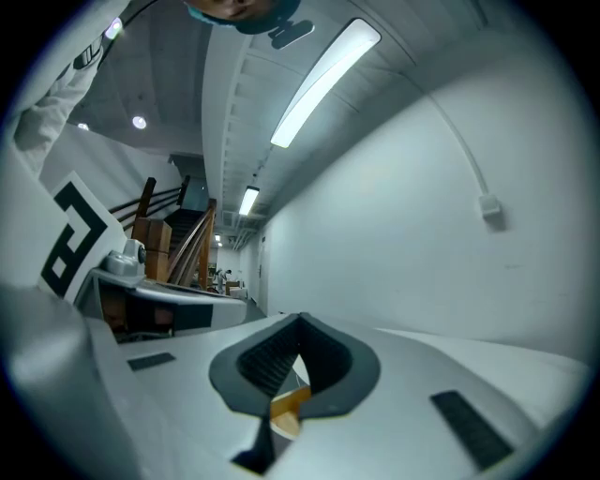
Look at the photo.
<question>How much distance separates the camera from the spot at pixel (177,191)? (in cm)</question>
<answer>318.3 centimetres</answer>
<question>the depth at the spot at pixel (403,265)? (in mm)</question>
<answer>690 millimetres</answer>
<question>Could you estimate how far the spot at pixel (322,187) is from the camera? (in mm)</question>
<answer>1443 millimetres</answer>
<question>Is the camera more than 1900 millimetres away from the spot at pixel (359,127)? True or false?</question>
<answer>false</answer>
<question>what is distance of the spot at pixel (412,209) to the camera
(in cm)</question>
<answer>66.6 centimetres</answer>
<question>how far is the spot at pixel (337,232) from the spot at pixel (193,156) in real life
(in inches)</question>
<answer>220.1 inches</answer>
